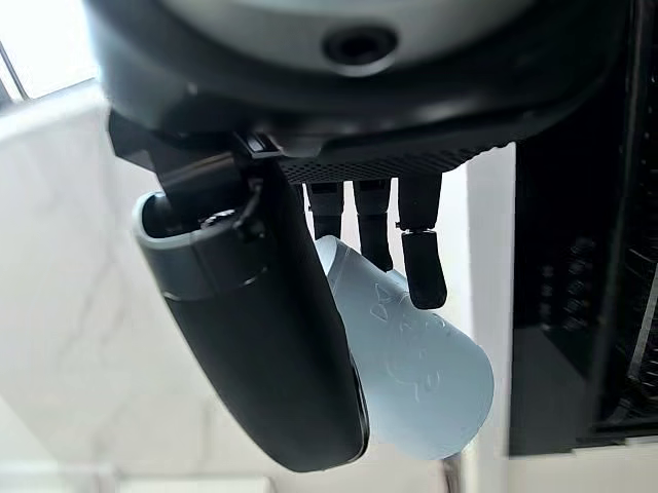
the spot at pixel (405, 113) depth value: 4.9 centimeters
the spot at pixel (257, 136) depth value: 5.4 centimeters
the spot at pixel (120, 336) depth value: 56.6 centimeters
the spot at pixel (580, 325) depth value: 34.3 centimeters
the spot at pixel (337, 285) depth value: 14.3 centimeters
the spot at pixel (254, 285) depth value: 6.1 centimeters
